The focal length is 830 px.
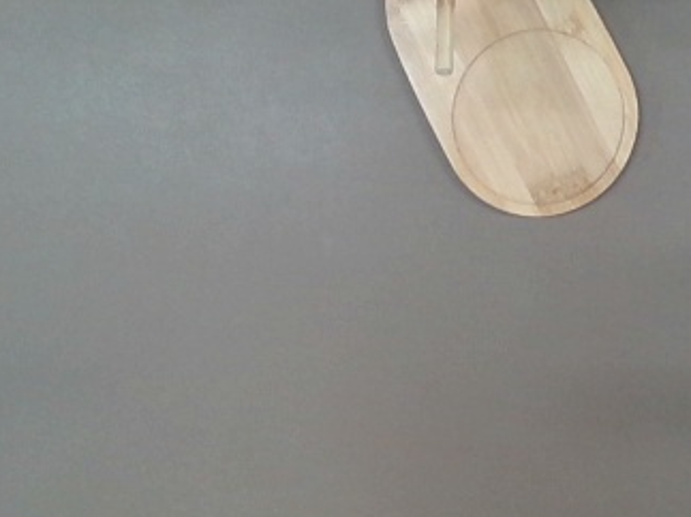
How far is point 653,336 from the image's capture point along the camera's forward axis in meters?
0.580

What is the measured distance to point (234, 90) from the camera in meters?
0.614

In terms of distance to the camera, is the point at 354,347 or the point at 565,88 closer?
the point at 565,88

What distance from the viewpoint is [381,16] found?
59.1 centimetres

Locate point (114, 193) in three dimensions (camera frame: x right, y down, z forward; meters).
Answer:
(-0.165, -0.046, 0.636)

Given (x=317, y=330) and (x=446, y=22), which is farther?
(x=317, y=330)

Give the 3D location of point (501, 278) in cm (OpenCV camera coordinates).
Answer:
(11.4, 1.5, 59.5)

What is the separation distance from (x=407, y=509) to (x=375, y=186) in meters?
0.245

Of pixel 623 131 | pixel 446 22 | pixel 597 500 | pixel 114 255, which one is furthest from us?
pixel 114 255

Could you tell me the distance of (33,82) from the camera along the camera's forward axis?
63.7 centimetres

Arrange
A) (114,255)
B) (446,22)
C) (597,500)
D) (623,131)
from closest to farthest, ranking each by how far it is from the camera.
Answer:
(446,22)
(623,131)
(597,500)
(114,255)

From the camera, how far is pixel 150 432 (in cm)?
65.1

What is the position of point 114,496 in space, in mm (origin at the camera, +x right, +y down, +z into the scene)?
(-177, 186, 662)

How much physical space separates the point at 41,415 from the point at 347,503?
243mm

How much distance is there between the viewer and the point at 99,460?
0.660m

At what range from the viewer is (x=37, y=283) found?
65.3 centimetres

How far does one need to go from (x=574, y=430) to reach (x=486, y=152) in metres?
0.215

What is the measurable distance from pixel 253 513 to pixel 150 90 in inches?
12.73

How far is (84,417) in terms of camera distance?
0.658 meters

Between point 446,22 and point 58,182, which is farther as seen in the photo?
point 58,182

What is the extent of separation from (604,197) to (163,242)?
32.2 cm

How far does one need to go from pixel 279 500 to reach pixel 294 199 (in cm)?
23.0

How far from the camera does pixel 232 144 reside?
61.8 cm
